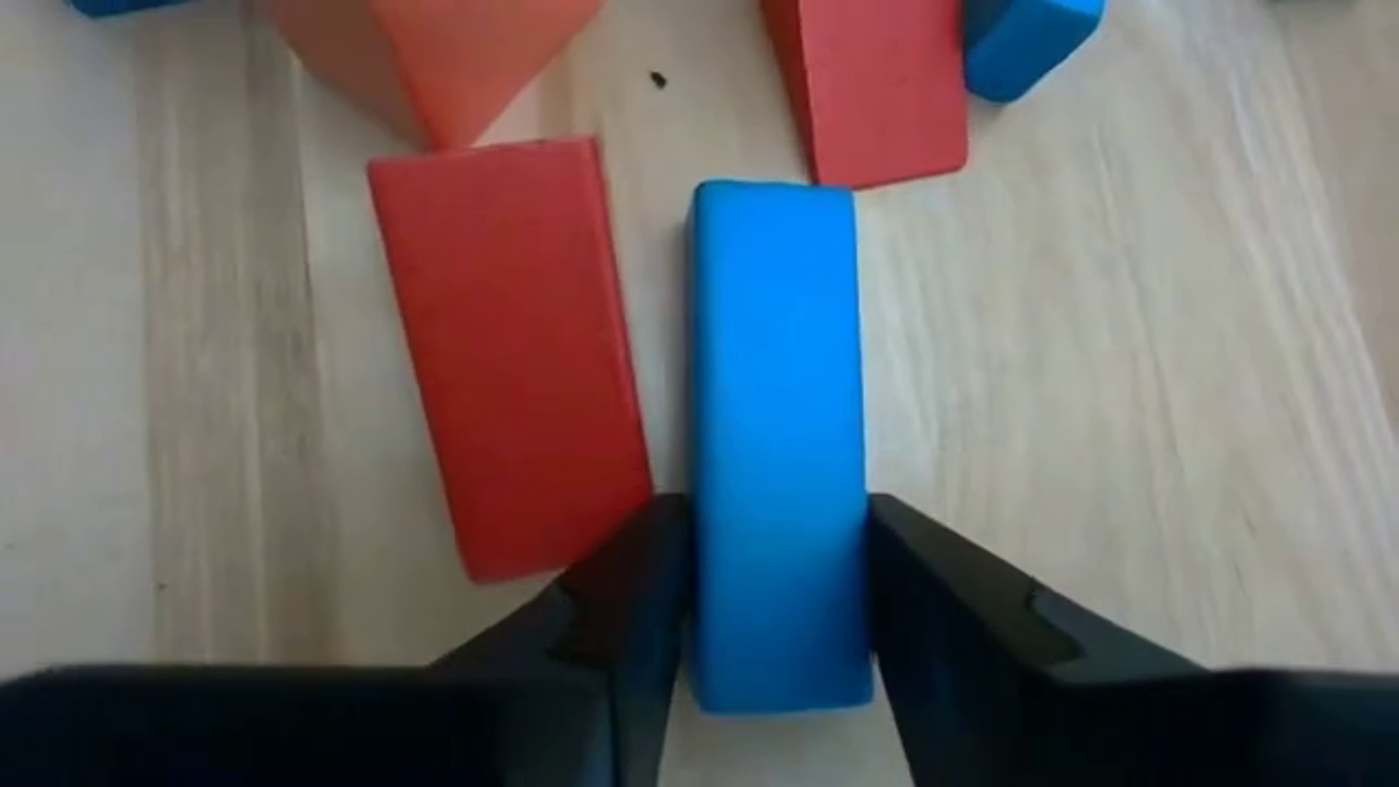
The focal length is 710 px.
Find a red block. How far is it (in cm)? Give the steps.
Pixel: (492, 210)
Edges: (481, 150), (550, 566)
Apparent size = √((550 − 481)² + (566 − 150)²) = 422 px
Real size ≈ 5.2 cm
Depth = focal length × real size ÷ apparent size = 710 × 5.2 ÷ 422 = 8.7 cm
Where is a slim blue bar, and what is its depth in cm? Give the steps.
Pixel: (774, 287)
Edges: (778, 184), (782, 711)
Apparent size = √((782 − 778)² + (711 − 184)²) = 527 px
Real size ≈ 6.9 cm
Depth = focal length × real size ÷ apparent size = 710 × 6.9 ÷ 527 = 9.3 cm
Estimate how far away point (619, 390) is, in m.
0.09
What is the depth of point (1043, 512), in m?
0.11
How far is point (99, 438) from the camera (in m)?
0.09
